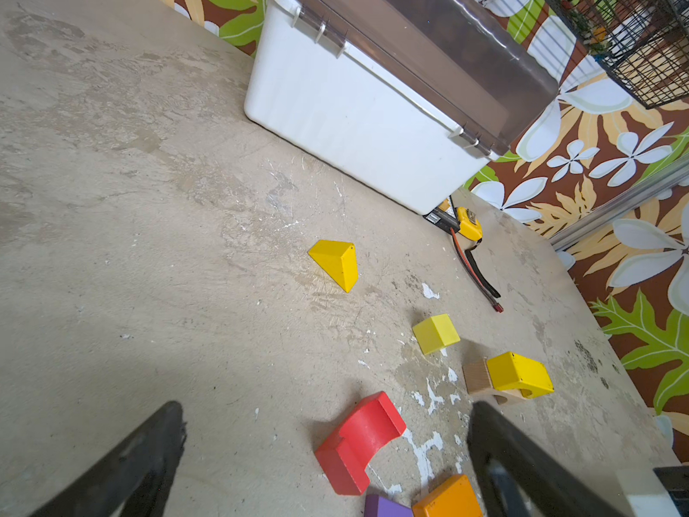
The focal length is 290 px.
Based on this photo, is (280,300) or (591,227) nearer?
(280,300)

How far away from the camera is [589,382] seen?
0.504 meters

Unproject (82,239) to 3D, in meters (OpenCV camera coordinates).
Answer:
(-0.182, -0.012, 0.189)

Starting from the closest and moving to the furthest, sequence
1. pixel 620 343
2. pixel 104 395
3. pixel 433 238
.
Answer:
pixel 104 395 → pixel 433 238 → pixel 620 343

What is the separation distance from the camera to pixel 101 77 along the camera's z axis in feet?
0.878

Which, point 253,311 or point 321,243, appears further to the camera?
point 321,243

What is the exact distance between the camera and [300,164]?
0.374 m

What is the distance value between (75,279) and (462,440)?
0.343 meters

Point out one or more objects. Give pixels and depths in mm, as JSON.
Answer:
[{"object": "yellow block", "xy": [518, 373], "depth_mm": 293}, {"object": "plain wood arch", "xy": [475, 375], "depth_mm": 327}]

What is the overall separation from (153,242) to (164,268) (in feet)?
0.074

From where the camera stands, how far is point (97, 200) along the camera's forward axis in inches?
8.17

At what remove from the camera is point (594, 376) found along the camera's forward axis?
52.8 cm

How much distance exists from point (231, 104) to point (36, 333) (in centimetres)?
30.5

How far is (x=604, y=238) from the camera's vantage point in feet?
2.607

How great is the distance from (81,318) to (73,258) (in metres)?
0.041

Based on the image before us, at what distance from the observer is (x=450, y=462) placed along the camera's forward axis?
0.881 ft

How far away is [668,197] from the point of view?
2.342 feet

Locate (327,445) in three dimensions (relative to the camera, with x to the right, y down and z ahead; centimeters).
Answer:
(-1.3, 12.0, 20.0)
